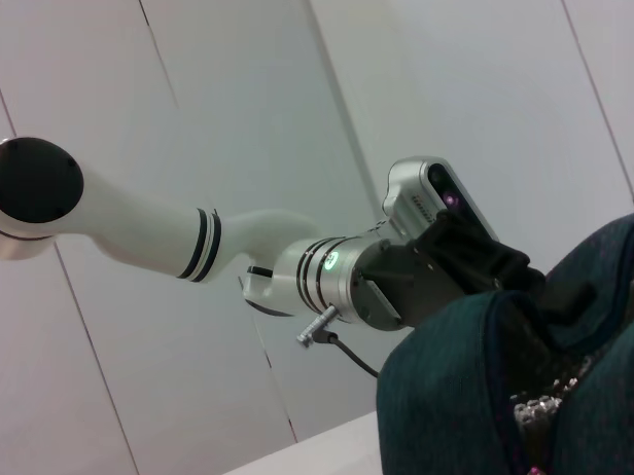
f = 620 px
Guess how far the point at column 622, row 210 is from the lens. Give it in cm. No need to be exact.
72 cm

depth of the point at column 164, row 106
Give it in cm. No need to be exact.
145 cm

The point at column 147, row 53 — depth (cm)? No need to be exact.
145 cm

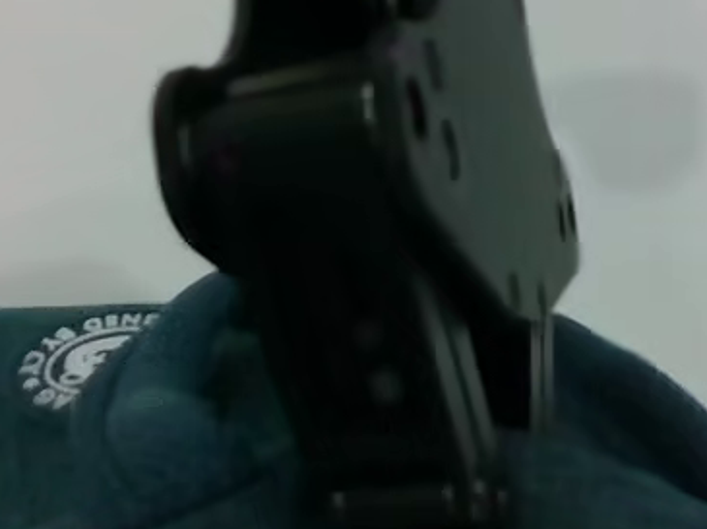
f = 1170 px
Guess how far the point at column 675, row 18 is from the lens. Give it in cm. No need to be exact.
50 cm

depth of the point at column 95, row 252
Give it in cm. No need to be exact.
38 cm

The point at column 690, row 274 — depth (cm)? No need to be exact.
44 cm

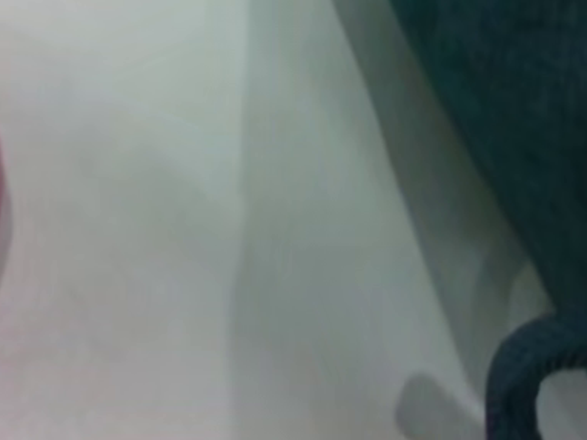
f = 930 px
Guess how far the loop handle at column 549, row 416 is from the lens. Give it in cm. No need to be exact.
26 cm

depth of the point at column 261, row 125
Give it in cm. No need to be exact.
23 cm

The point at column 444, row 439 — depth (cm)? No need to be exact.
25 cm

